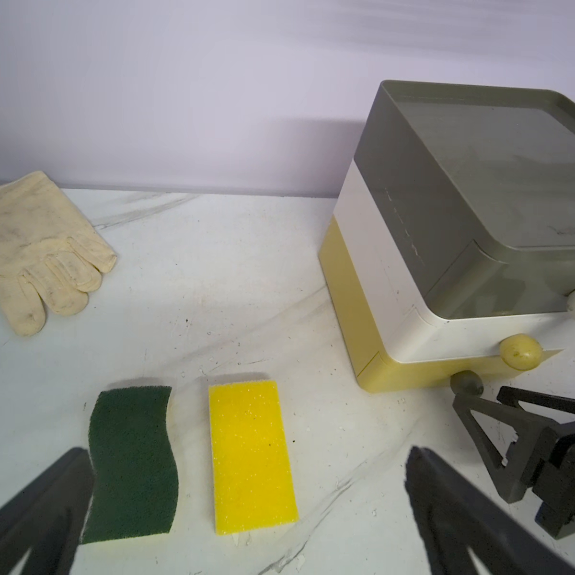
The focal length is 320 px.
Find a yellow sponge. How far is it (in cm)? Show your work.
Pixel: (252, 476)
Edge pixels: (212, 460), (287, 452)
Size in pixels = sqrt((287 - 212)^2 + (460 - 452)^2) = 75 px
True size ≈ 6.7 cm
Distance = focal length * true size / size in pixels = 320 * 6.7 / 75 = 28.6 cm
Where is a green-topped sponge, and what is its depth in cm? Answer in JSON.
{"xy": [134, 504], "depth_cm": 25.8}
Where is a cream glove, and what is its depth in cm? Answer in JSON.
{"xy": [28, 238], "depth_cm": 41.6}
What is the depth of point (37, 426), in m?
0.303
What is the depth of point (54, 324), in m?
0.364
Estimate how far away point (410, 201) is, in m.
0.253
